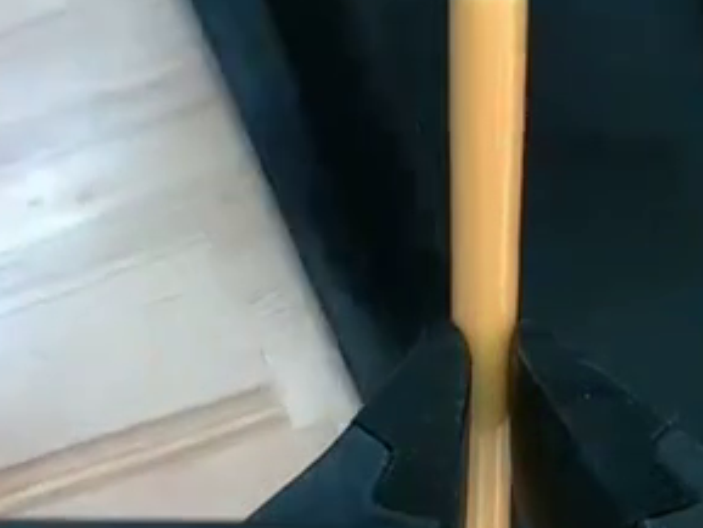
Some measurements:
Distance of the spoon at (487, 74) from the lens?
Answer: about 93 mm
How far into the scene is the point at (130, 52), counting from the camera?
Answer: about 134 mm
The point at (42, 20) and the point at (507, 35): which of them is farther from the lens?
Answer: the point at (42, 20)
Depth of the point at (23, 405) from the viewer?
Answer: about 162 mm
